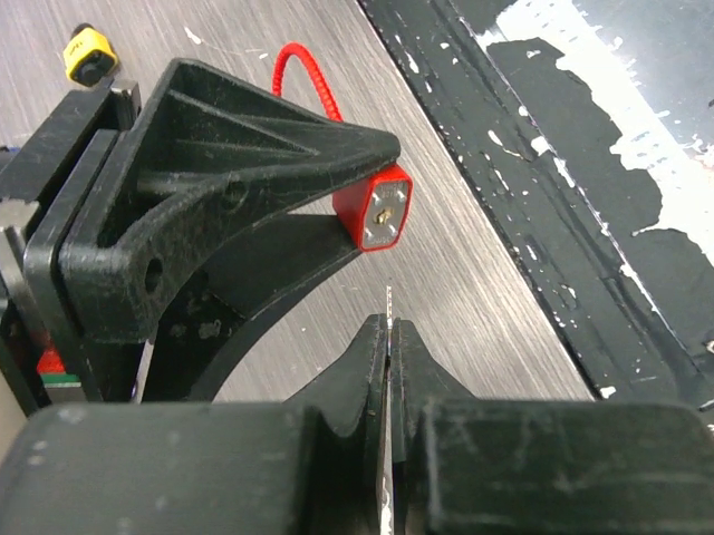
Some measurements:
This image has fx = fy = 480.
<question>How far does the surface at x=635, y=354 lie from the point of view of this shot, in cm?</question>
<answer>I'd say 30.3 cm.</answer>
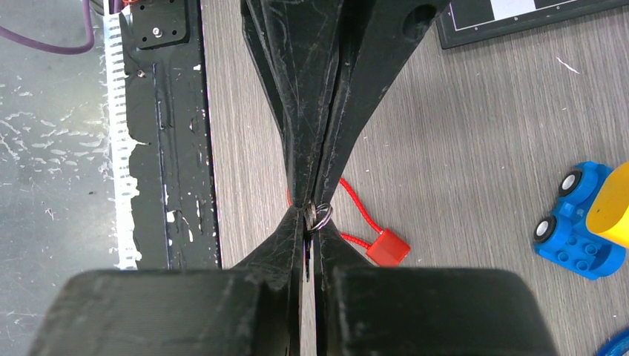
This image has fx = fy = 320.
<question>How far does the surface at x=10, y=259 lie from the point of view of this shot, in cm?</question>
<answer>I'd say 40.9 cm.</answer>
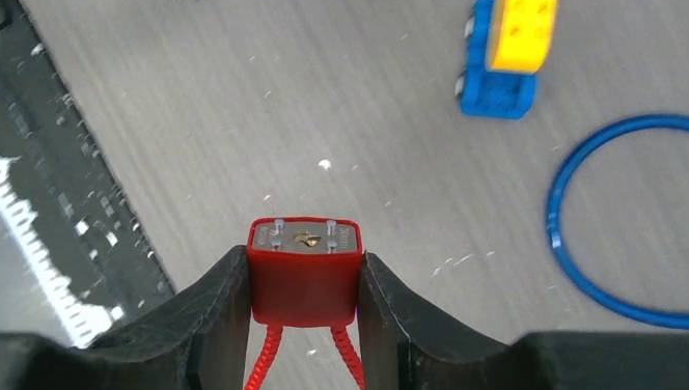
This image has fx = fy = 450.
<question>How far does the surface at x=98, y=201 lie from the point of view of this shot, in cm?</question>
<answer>I'd say 43.2 cm.</answer>
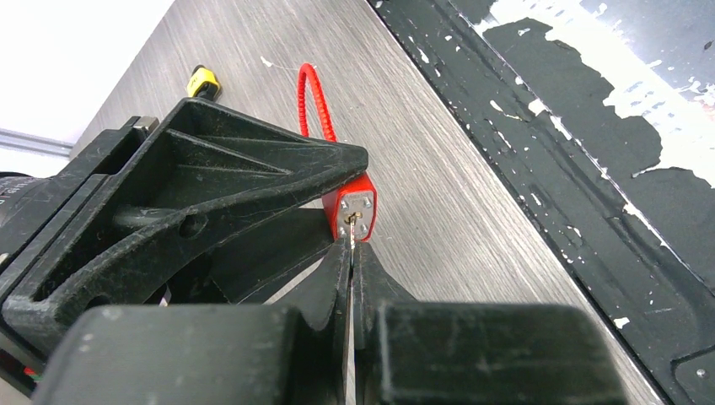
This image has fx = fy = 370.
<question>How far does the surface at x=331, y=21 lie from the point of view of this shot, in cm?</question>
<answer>I'd say 44.3 cm.</answer>
